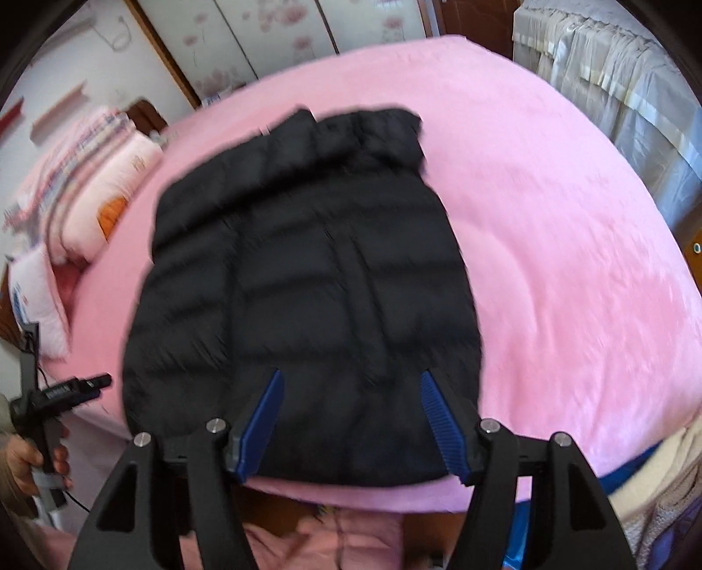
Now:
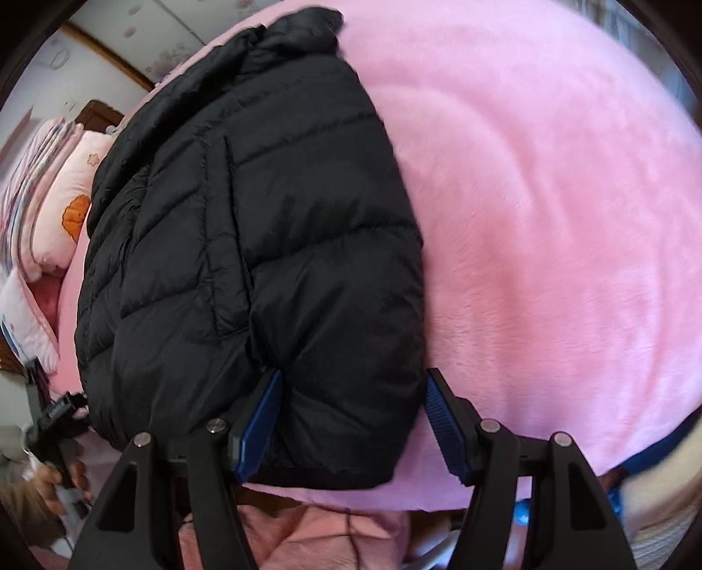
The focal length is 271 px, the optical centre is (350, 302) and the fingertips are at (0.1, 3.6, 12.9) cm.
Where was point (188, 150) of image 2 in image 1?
[310, 232]
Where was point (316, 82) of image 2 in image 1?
[419, 213]
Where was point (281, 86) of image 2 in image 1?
[392, 204]
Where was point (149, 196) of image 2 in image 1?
[259, 255]
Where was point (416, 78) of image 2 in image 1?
[482, 221]
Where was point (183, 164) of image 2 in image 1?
[308, 245]
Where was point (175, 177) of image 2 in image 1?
[300, 254]
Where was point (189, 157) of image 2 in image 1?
[315, 241]
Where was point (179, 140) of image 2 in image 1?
[290, 213]
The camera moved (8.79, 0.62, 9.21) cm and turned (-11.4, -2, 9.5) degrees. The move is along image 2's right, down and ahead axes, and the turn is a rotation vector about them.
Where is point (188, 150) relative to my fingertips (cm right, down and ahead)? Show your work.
Match in image 1: (310, 232)
Lens distortion: too large to triangulate
Estimated depth ≈ 17.8 cm
Right of the camera ≈ -14.3 cm
Down from the camera ≈ -13.3 cm
Offset = (right, down, depth) − fingertips = (-14.3, -13.3, 17.8) − (0.1, 3.6, 12.9) = (-14.4, -16.9, 4.9) cm
If I closed now, would that point be between the fingertips? no
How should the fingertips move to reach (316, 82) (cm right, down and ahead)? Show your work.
Match in image 1: (419, 213)
Lens distortion: too large to triangulate
Estimated depth ≈ 14.8 cm
Right of the camera ≈ -2.5 cm
Down from the camera ≈ -16.1 cm
Offset = (right, down, depth) − fingertips = (-2.5, -16.1, 14.8) − (0.1, 3.6, 12.9) = (-2.6, -19.7, 1.9) cm
If I closed now, would that point be between the fingertips? no
